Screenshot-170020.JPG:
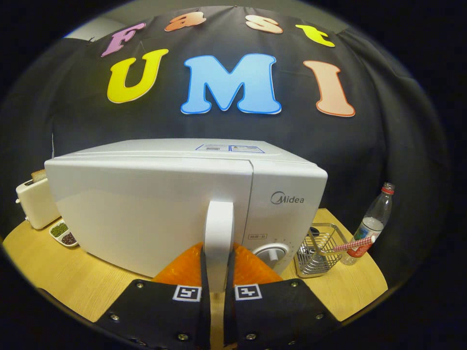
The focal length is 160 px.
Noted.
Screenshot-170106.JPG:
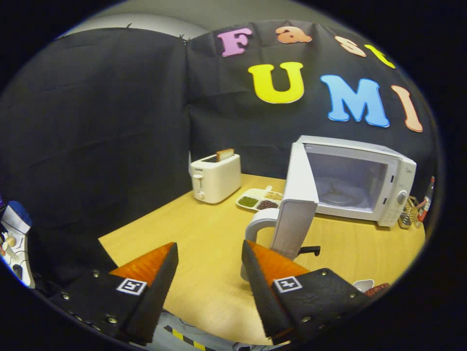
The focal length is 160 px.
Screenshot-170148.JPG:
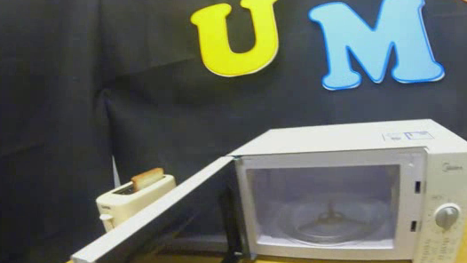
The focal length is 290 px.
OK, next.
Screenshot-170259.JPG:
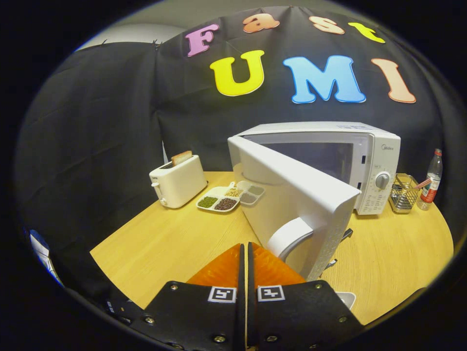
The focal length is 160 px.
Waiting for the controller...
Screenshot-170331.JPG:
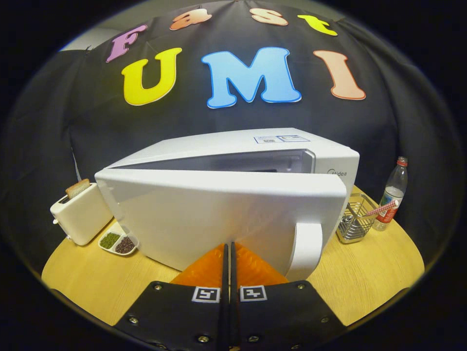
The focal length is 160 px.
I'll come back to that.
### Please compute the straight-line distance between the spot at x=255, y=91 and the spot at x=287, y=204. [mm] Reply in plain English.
Close to 523 mm.

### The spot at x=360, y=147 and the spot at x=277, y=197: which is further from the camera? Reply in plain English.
The spot at x=360, y=147 is further.

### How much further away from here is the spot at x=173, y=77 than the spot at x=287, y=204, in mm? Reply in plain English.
374 mm more distance.

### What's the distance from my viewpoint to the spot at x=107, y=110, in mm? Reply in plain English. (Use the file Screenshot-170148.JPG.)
1071 mm, roughly.

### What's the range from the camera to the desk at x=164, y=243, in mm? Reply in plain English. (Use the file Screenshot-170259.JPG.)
I'd say 380 mm.

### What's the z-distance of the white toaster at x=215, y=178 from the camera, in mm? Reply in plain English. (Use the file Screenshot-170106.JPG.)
The depth is 518 mm.

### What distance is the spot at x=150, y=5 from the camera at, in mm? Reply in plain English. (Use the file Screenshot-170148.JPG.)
It's about 1025 mm away.

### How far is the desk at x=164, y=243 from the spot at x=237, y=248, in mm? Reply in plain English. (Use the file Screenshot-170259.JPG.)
Just about 351 mm.

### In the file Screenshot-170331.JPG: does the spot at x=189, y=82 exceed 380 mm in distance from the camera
yes

